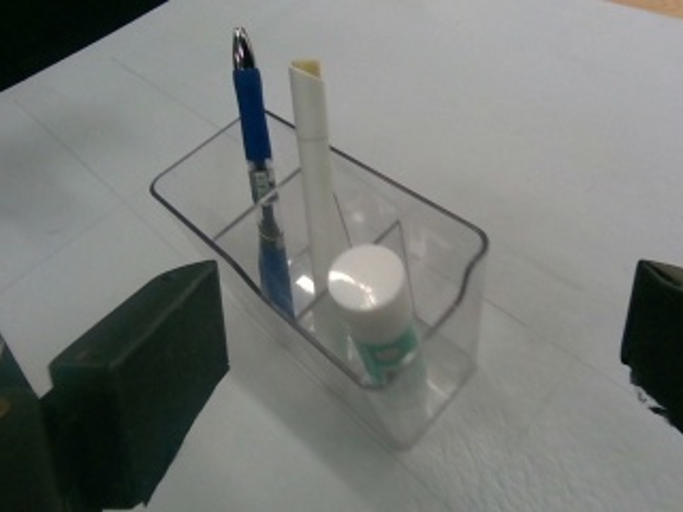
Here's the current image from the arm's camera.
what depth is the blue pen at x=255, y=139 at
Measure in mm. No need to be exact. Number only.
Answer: 205
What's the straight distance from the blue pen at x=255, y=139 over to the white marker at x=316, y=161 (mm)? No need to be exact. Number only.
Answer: 39
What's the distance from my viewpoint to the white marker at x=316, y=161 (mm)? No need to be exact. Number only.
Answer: 181
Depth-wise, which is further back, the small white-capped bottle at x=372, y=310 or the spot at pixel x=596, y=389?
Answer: spot at pixel x=596, y=389
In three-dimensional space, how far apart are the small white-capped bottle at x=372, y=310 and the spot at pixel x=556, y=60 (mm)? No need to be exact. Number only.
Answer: 304
